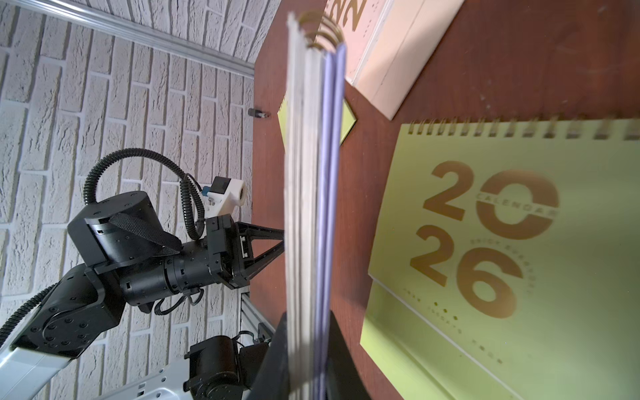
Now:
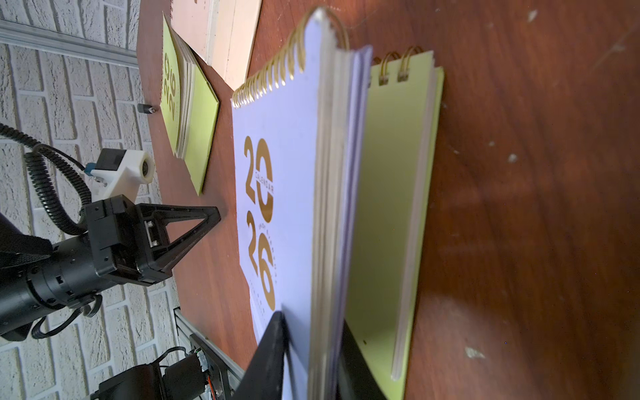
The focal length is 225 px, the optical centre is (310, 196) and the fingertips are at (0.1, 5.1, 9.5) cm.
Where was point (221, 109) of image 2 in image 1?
[356, 126]
